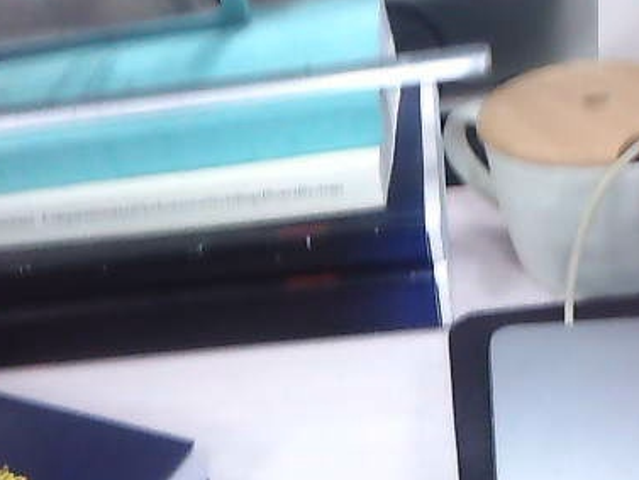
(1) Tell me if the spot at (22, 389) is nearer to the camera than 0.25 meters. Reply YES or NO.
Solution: NO.
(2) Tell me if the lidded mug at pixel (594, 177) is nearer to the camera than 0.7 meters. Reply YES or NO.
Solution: YES.
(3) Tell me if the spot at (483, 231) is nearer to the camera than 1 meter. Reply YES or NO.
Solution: YES.
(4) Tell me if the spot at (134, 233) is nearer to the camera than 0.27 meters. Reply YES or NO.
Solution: NO.
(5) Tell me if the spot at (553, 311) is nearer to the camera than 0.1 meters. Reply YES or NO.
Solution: NO.
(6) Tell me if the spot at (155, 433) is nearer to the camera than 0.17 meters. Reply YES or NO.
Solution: NO.
